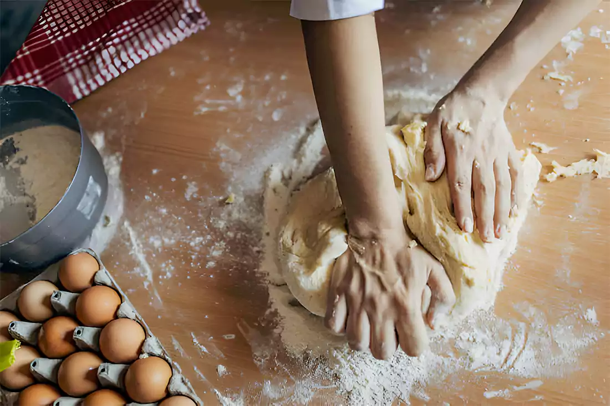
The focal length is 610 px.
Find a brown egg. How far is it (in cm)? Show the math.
Location: (147, 380)
Edges: (132, 398), (164, 360)
Span in pixels = sqrt((164 - 132)^2 + (398 - 360)^2) = 50 px
Real span ≈ 4.6 cm
Distance from the camera = focal length * real span / span in pixels = 610 * 4.6 / 50 = 56.1 cm
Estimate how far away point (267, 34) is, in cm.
75.0
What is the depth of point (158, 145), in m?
0.714
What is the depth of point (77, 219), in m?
0.638
